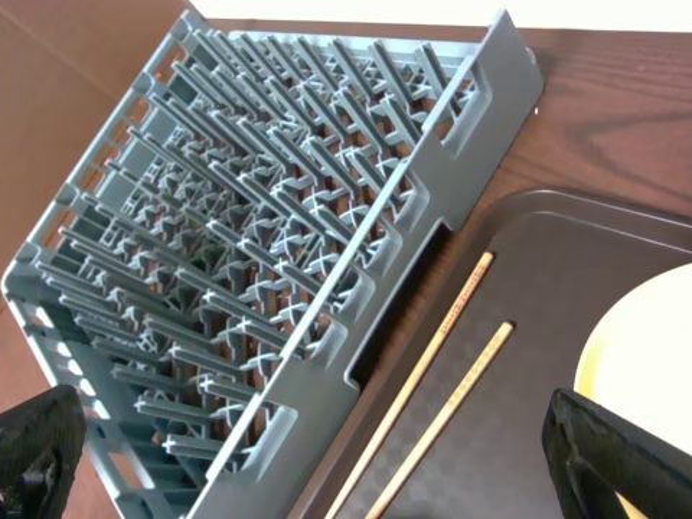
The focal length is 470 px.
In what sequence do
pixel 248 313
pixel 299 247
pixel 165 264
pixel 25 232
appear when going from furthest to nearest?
pixel 25 232
pixel 165 264
pixel 299 247
pixel 248 313

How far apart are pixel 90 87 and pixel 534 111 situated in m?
0.699

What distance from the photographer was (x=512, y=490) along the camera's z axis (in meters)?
0.304

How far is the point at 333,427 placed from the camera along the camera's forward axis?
372 mm

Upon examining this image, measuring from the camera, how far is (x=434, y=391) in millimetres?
352

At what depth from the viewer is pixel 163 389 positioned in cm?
45.0

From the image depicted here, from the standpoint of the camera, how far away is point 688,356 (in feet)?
0.946

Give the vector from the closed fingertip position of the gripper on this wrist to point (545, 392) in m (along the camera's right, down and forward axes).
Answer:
(0.138, 0.053, 0.224)

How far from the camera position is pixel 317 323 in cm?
34.0

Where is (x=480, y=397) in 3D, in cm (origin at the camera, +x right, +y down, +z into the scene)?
(9.3, 9.6, 33.6)

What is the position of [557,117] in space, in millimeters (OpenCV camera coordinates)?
(175, -118, 403)

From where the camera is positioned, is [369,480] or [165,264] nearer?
[369,480]

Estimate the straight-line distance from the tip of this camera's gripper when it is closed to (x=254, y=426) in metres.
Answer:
0.262

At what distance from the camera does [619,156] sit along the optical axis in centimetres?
36.4

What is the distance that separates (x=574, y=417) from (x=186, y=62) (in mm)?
701

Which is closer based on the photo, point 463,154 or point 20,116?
point 463,154

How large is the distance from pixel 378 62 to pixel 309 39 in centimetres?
11.3

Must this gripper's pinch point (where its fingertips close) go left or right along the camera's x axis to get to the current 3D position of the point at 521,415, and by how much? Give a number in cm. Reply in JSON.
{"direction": "right", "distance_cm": 12.3}

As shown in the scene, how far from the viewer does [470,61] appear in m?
0.340

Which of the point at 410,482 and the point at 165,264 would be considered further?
the point at 165,264

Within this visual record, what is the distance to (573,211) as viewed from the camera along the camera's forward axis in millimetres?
359

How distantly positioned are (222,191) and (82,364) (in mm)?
255

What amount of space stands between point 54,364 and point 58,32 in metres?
0.541

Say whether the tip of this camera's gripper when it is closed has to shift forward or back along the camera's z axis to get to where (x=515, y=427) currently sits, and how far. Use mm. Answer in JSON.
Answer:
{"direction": "forward", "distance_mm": 223}

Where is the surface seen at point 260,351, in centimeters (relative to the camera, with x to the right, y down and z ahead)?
(-8.0, 8.4, 42.7)

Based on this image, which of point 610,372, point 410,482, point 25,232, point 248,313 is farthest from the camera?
point 25,232

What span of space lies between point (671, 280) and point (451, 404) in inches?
6.17
